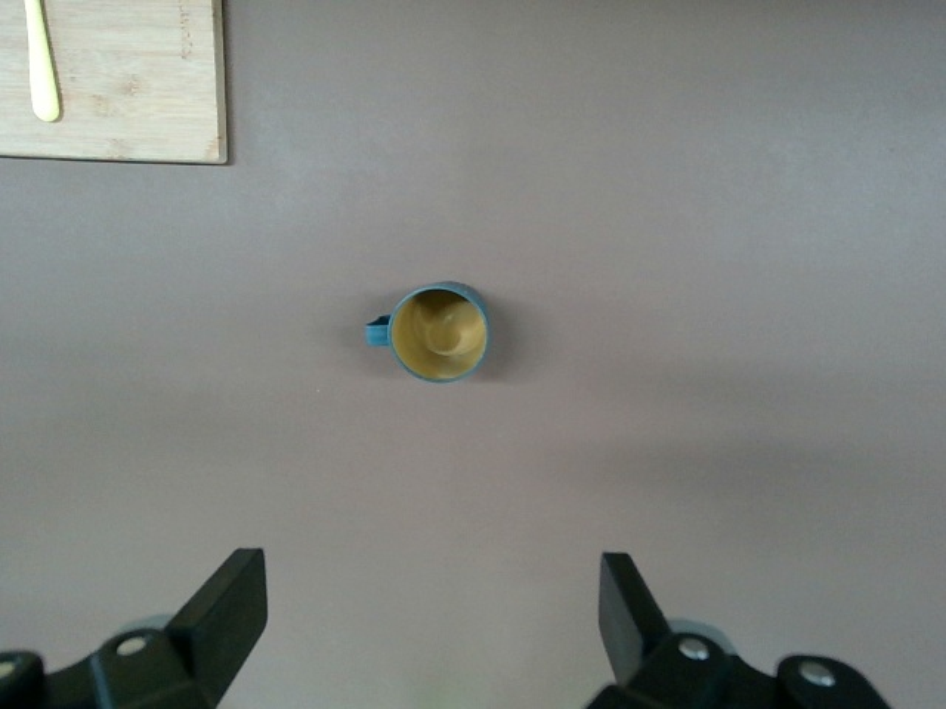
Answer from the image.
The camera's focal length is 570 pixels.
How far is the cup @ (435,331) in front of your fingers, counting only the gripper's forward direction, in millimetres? Around 409 millimetres forward.
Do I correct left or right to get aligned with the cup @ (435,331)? The cup @ (435,331)? left.
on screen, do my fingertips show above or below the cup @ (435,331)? The fingertips appear below the cup @ (435,331) in the photo.
